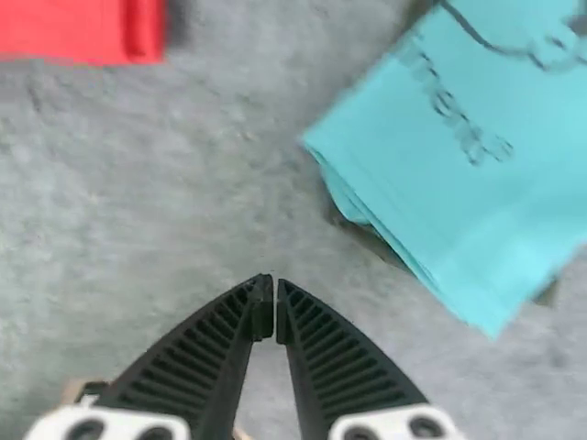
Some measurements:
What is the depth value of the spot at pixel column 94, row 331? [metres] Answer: 0.254 m
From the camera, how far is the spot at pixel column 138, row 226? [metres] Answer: 0.244 m
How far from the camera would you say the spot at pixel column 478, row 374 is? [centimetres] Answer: 29.3 cm
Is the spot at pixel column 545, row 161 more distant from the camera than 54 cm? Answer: No
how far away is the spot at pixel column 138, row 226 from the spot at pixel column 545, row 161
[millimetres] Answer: 232 mm
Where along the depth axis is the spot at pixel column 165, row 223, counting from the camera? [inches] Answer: 9.7 in
